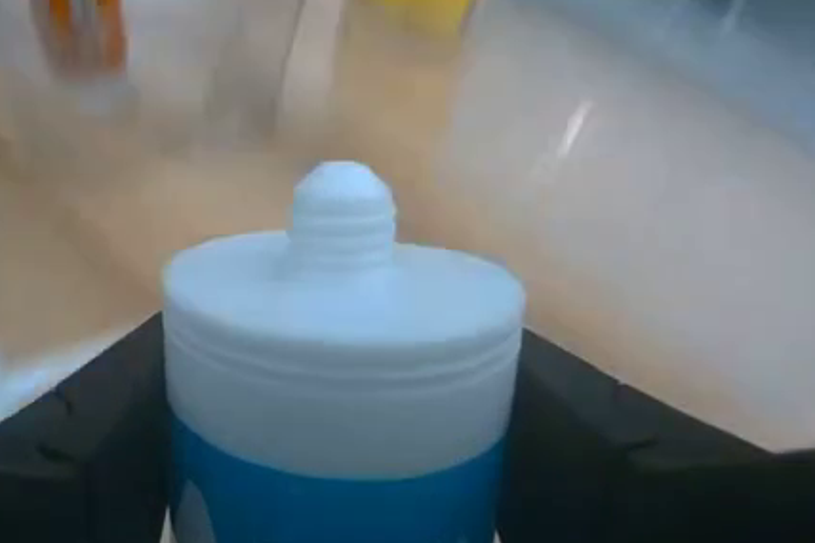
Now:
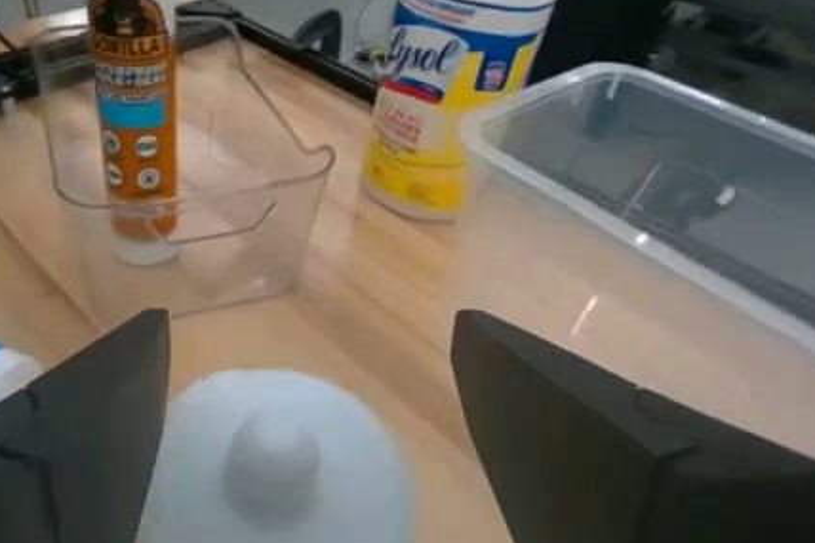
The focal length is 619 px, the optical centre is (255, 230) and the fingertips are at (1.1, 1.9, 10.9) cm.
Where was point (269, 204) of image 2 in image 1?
[238, 20]
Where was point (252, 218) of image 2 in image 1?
[219, 40]
